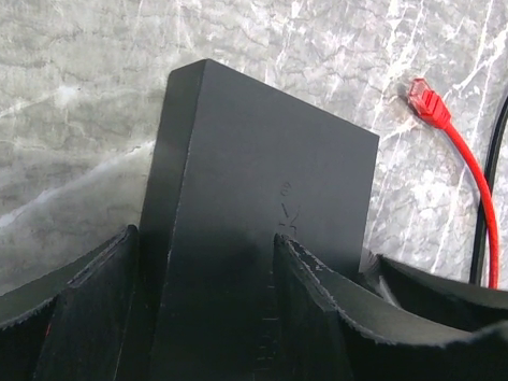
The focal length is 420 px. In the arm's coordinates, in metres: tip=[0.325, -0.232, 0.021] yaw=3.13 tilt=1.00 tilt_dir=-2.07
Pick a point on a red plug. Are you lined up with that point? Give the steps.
Red plug: pixel (426, 102)
Spot straight below the gripper: (202, 242)
Error right in the picture: about 0.154 m
Error up in the picture: about 0.065 m
Picture right, in the arm's axes = (cos(yaw), sin(yaw)) = (cos(3.13), sin(3.13)) = (-1.000, 0.012)
Picture up, in the arm's axes = (-sin(yaw), cos(yaw)) = (-0.012, -1.000)
Move = error right * picture right + error up * picture up = 0.154 * (-1.000, 0.012) + 0.065 * (-0.012, -1.000) = (-0.155, -0.063) m
Goal = tip + move = (0.325, -0.232) + (-0.155, -0.063) = (0.170, -0.295) m
Distance to move = sqrt((-0.155)^2 + (-0.063)^2) = 0.167 m
Lined up (within 0.02 m)? 0.167 >= 0.02, so no
